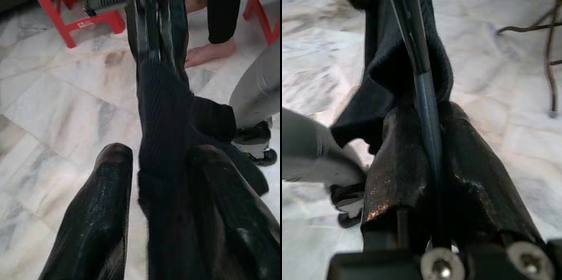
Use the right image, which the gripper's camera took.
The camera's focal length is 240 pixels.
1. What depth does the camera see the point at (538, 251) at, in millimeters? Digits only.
65
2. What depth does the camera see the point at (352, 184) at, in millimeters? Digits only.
406
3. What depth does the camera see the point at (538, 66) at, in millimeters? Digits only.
981
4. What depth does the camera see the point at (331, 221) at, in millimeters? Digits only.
783
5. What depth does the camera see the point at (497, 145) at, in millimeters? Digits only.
839
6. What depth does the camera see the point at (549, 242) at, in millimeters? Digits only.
70
